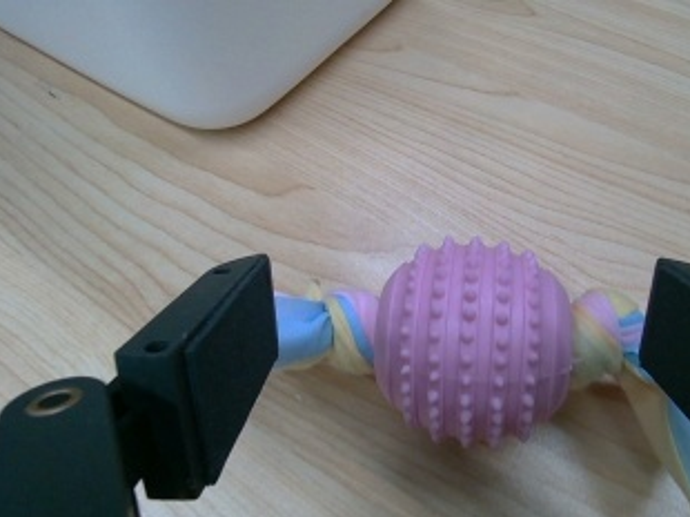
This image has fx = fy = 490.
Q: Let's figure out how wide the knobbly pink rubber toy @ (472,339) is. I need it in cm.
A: 4.8
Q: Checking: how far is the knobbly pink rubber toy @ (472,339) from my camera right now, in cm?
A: 11.1
